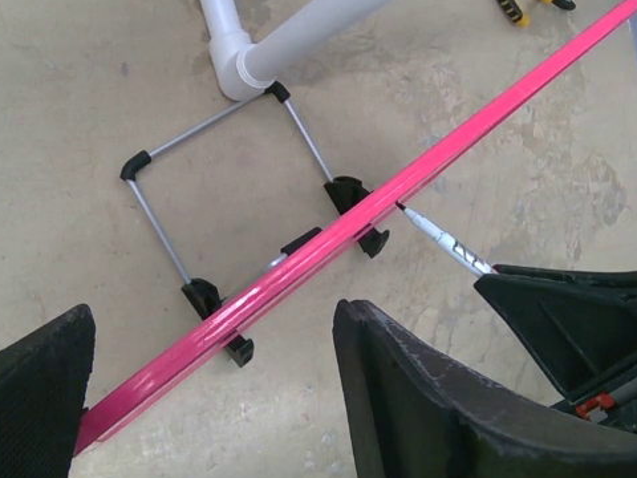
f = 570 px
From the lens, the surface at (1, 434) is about 88 millimeters away.
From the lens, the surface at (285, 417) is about 460 millimeters away.
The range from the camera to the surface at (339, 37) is 505 millimeters.
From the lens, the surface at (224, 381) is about 435 millimeters away.
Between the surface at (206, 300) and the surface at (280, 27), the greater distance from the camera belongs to the surface at (206, 300).
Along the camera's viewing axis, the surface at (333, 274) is 490 millimeters out.
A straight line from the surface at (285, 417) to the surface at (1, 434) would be 389 millimeters long.
